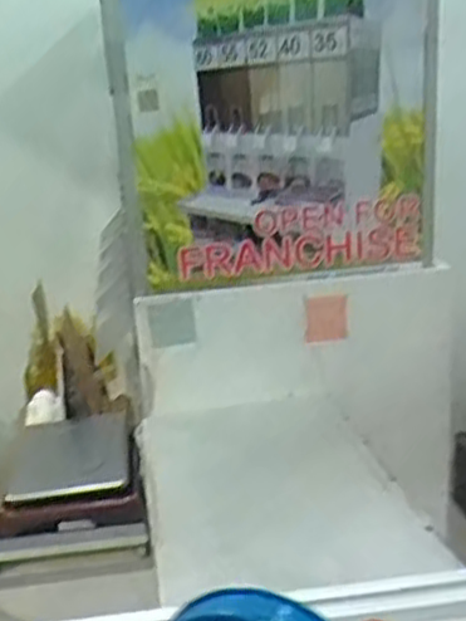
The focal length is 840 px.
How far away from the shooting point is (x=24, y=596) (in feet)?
4.949

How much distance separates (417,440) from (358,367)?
160 millimetres

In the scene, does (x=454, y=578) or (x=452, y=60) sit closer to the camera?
(x=454, y=578)

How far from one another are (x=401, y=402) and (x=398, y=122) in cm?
46.3

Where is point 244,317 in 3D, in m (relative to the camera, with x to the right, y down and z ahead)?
(0.018, 0.012, 1.379)

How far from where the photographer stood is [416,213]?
1379mm

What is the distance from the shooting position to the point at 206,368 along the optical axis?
1.427 metres

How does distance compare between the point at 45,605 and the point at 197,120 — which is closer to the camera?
the point at 197,120

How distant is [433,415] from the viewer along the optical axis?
4.825 ft

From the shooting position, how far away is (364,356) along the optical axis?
144.4 cm

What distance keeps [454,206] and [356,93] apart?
0.252 metres

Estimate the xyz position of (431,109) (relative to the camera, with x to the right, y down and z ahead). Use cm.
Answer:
(30.9, -31.0, 135.2)

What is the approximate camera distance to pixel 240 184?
1346 millimetres

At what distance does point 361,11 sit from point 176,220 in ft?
1.352

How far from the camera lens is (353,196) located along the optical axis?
137.4cm

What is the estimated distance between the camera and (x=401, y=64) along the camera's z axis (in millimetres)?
1328

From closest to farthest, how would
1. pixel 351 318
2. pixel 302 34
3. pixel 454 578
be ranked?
pixel 454 578, pixel 302 34, pixel 351 318

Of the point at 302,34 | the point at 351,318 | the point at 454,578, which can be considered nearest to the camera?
the point at 454,578

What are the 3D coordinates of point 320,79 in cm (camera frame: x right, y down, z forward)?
(13.2, -34.7, 131.0)

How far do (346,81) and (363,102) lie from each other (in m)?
0.044

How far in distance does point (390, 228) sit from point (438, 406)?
0.337 m

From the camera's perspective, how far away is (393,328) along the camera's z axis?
1.450 meters

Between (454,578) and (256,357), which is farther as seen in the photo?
(256,357)
